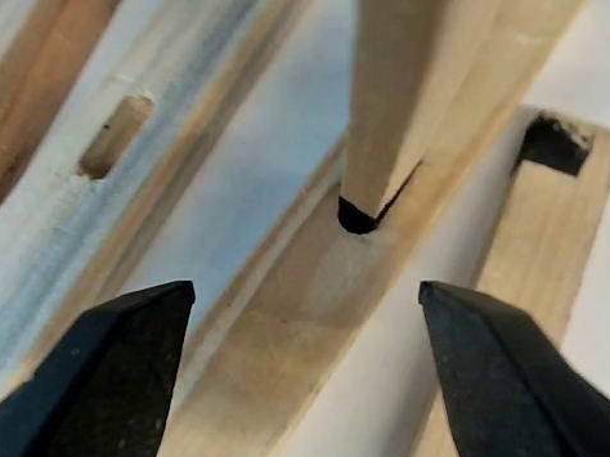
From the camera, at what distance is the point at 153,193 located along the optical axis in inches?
5.00

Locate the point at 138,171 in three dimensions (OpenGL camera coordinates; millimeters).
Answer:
(-51, 17, -125)

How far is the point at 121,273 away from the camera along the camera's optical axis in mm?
128

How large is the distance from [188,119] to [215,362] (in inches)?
3.00

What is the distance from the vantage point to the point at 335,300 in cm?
10.8

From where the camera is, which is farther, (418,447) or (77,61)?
(77,61)

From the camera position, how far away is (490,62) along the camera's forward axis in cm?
13.0

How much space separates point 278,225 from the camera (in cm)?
11.9

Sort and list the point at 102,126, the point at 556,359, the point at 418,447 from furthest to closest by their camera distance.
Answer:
the point at 102,126 → the point at 418,447 → the point at 556,359

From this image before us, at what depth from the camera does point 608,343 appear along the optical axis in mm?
105

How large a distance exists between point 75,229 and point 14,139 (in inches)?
2.01

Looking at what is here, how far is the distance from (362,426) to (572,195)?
90 mm

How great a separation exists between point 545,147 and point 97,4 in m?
0.166

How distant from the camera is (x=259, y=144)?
0.470 feet

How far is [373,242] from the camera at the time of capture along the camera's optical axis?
0.112 m

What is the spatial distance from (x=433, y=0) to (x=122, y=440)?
0.082m

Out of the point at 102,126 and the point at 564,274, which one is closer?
the point at 564,274

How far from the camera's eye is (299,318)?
0.108 meters

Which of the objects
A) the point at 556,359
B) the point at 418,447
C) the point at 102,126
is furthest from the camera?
the point at 102,126

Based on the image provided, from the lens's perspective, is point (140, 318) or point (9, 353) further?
point (9, 353)

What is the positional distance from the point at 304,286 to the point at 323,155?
50 mm

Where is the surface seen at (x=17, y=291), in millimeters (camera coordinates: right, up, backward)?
(-85, -19, -117)

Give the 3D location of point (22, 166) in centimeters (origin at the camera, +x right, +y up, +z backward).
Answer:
(-10.2, 2.2, -14.8)
